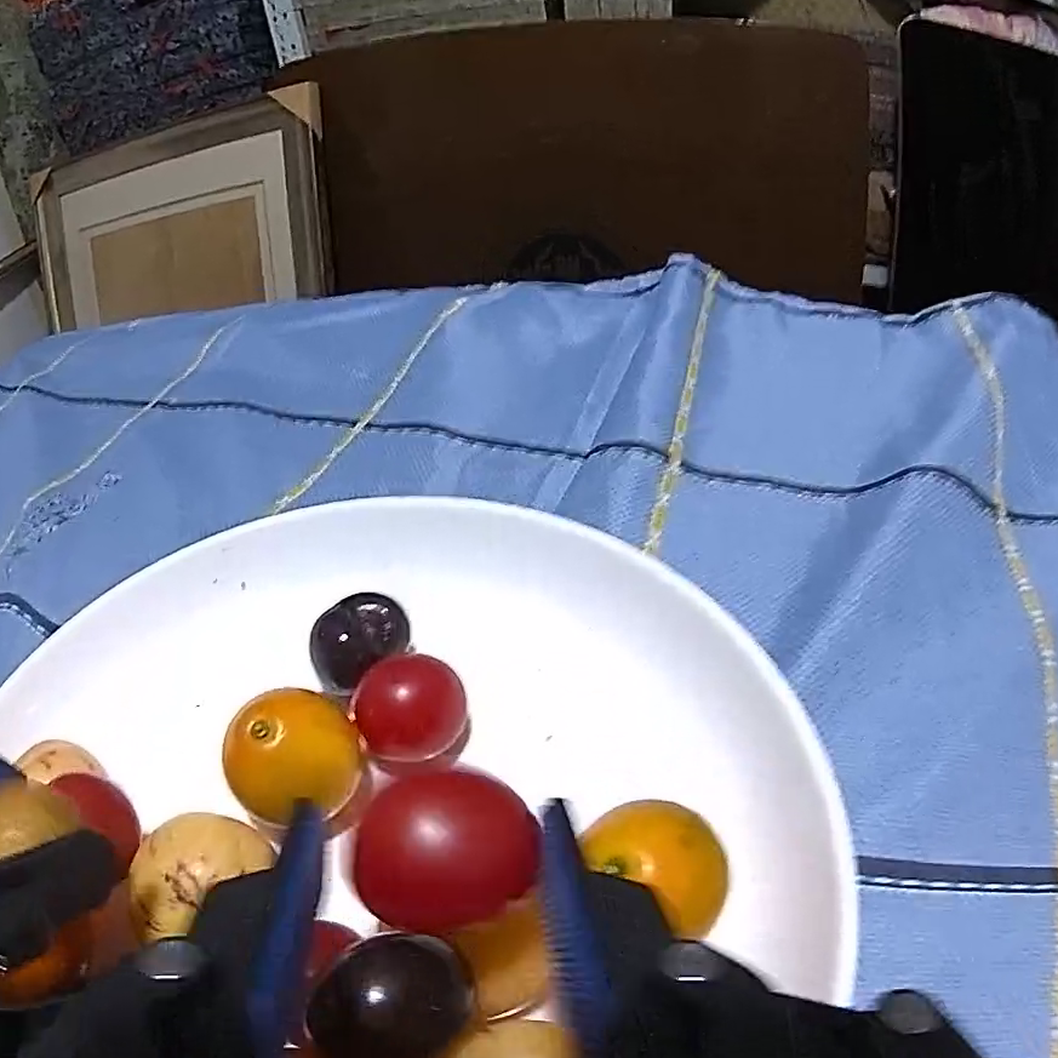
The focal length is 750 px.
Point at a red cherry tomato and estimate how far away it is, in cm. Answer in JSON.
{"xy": [445, 842], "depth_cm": 11.2}
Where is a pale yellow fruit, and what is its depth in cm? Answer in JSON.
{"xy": [189, 853], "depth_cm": 16.0}
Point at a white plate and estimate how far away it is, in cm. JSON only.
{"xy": [607, 678], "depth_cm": 21.2}
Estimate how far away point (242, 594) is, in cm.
25.4
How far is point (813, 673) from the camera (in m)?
0.210
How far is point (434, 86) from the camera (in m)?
0.893
